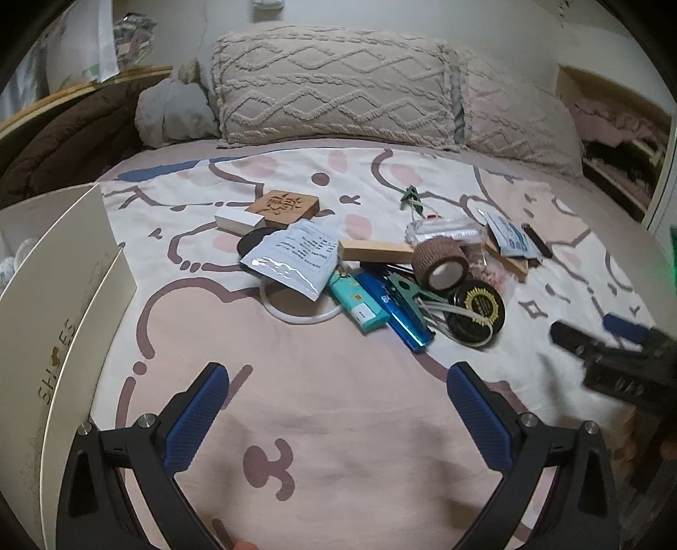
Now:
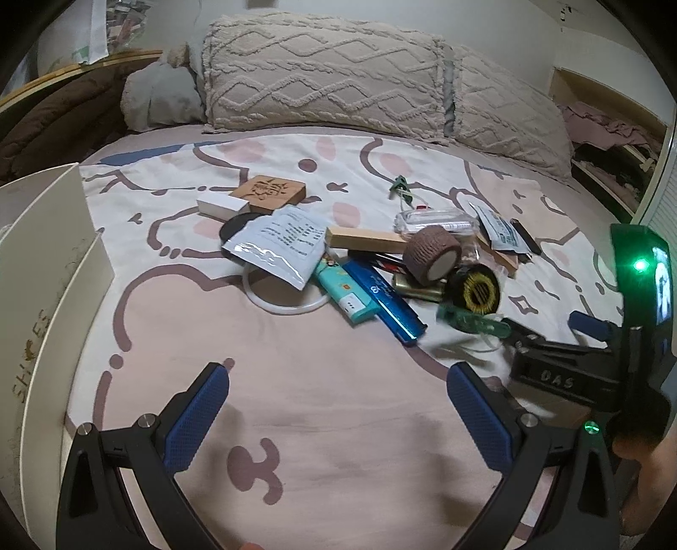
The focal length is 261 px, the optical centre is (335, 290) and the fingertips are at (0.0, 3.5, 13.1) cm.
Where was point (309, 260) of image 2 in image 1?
[322, 272]
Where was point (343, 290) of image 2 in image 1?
[355, 300]
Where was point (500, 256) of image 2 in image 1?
[510, 262]
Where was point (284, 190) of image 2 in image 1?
[299, 204]
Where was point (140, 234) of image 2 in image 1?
[160, 249]
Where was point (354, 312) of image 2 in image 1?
[365, 321]
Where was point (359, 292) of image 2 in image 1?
[370, 302]
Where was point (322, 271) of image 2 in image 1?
[335, 283]
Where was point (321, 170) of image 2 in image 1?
[334, 183]
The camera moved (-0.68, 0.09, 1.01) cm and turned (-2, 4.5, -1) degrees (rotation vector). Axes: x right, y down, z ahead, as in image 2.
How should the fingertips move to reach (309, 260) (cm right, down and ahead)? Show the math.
In image 1: (322, 272)
Lens distortion: small
Without the rotation = (322, 272) rotated by (2, -4.5, 1) degrees = (302, 262)
Disparity in x = 302 - 309 = -7 px, too small to triangulate
Estimated depth ~ 19.6 cm
Right of the camera = (x - centre x) * depth / focal length = (309 - 335) * 19.6 / 261 = -2.0 cm
Down from the camera = (y - centre y) * depth / focal length = (260 - 290) * 19.6 / 261 = -2.3 cm
From the fingertips = (right, down, depth) - fingertips = (-2.0, -2.3, 19.6) - (0.0, 3.5, 13.1) = (-2.0, -5.8, 6.5) cm
Is that point where the fingertips would close? no
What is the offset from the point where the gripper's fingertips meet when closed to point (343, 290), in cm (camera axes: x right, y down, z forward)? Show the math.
In image 1: (355, 300)
Lens distortion: small
Without the rotation = (355, 300) rotated by (2, -4.5, 1) degrees = (334, 291)
Disparity in x = 334 - 343 = -9 px, too small to triangulate
Estimated depth ~ 18.1 cm
Right of the camera = (x - centre x) * depth / focal length = (343 - 335) * 18.1 / 261 = 0.6 cm
Down from the camera = (y - centre y) * depth / focal length = (290 - 290) * 18.1 / 261 = 0.0 cm
From the fingertips = (right, down, depth) - fingertips = (0.6, 0.0, 18.1) - (0.0, 3.5, 13.1) = (0.6, -3.5, 5.0) cm
Is that point where the fingertips would close? no
